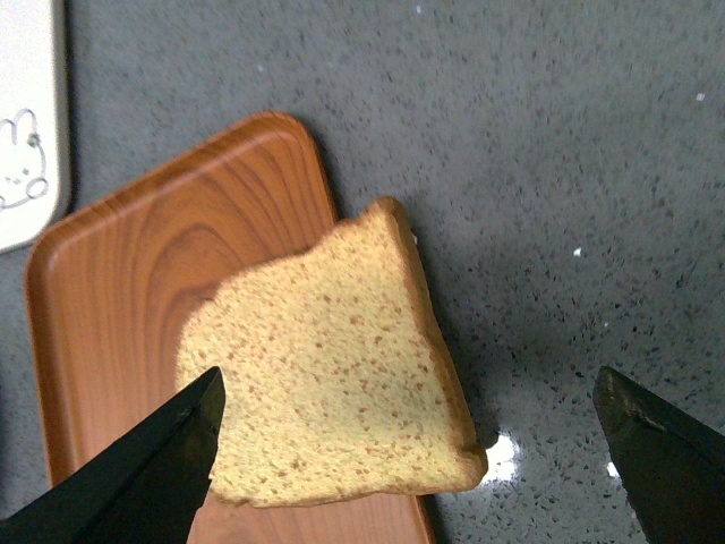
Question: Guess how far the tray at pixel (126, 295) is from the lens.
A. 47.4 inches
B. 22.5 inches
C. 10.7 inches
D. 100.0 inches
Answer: C

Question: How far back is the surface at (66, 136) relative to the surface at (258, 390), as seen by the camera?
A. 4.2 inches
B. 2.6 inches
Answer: A

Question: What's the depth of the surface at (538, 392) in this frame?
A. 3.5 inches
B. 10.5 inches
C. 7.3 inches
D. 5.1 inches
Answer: C

